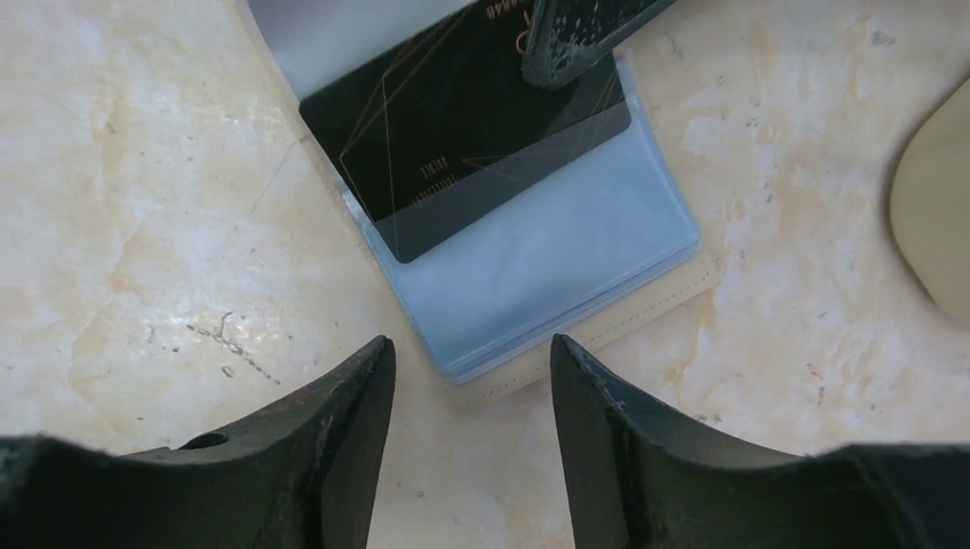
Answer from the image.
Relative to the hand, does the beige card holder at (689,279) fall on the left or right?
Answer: Going by the photo, right.
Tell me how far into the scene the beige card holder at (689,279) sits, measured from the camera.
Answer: 0.179 m from the camera.
